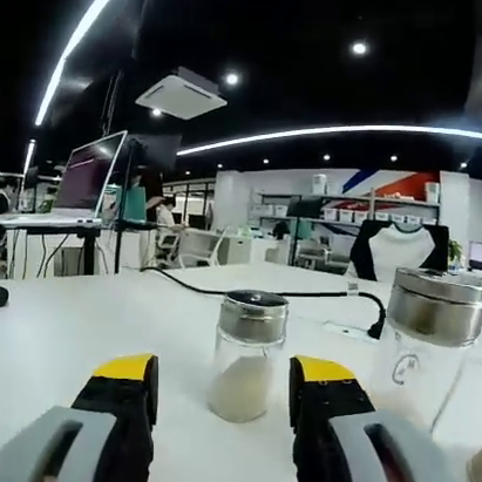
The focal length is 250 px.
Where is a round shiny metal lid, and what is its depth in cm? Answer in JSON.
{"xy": [253, 314], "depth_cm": 14.0}
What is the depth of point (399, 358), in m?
0.078
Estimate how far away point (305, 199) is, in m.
3.638
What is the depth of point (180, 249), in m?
4.141
